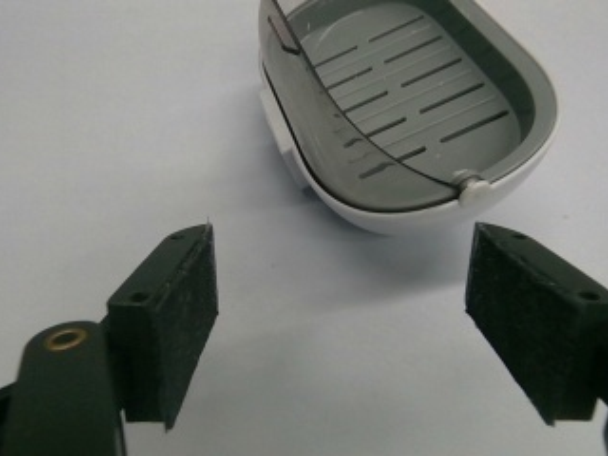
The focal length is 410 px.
Work out how far the surface at (322, 348) is from the camera's viewpoint.
A. 13.7cm B. 23.0cm
Answer:
A
Estimate the real-world distance between the surface at (458, 318) and the surface at (415, 99).
A. 8.6cm B. 4.1cm
Answer:
A
What's the camera's distance to the surface at (109, 204)?
A. 16.3cm B. 34.4cm
Answer:
A
Depth reading at the surface at (266, 282)?
A. 15.0cm B. 30.2cm C. 7.4cm D. 61.0cm
Answer:
A
What is the depth value of the surface at (458, 318)?
A. 8.2cm B. 14.9cm
Answer:
B
Figure out whether the surface at (363, 215) or the surface at (415, 99) is nearer the camera.
A. the surface at (363, 215) B. the surface at (415, 99)
Answer:
A
What's the range from the camera to the surface at (280, 274)?
A. 15.2cm B. 50.4cm C. 27.7cm
Answer:
A
